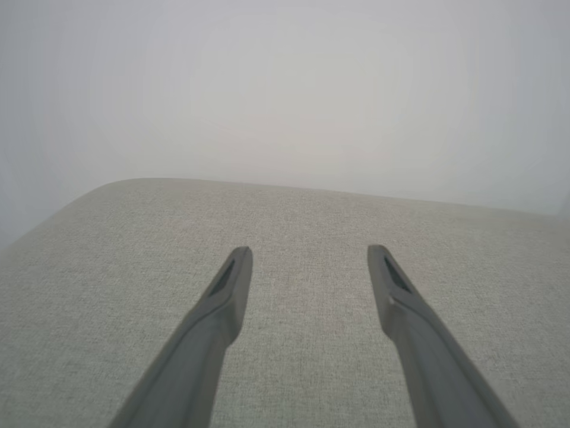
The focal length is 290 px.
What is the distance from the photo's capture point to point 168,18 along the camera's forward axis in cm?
52.2

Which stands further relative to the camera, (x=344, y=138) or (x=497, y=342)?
(x=344, y=138)

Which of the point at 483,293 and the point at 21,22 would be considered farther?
the point at 21,22

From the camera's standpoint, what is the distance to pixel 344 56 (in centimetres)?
53.3

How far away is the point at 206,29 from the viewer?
0.528 meters

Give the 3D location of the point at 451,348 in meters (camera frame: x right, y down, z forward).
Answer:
(0.035, 0.028, 0.058)

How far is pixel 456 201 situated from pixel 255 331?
0.637 m

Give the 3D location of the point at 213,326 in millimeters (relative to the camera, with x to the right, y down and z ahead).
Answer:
(-18, 29, 77)

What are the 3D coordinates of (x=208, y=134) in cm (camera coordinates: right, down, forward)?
(-16.2, -17.3, 63.0)

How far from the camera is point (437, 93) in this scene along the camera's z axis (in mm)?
554

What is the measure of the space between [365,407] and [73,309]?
0.808 ft

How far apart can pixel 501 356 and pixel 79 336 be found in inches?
13.10

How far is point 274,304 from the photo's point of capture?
258mm

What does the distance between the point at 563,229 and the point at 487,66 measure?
13.83 inches

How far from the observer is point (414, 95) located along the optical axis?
560 mm

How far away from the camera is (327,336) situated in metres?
0.231

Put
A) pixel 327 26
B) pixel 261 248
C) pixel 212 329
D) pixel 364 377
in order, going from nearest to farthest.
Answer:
1. pixel 212 329
2. pixel 364 377
3. pixel 261 248
4. pixel 327 26

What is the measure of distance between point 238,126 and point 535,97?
2.081 ft

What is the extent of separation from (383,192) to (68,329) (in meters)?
0.608

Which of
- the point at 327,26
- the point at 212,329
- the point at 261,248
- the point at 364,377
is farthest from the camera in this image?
the point at 327,26

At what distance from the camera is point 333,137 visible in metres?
0.615

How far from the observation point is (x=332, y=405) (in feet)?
0.632

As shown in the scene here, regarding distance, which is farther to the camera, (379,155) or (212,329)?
(379,155)
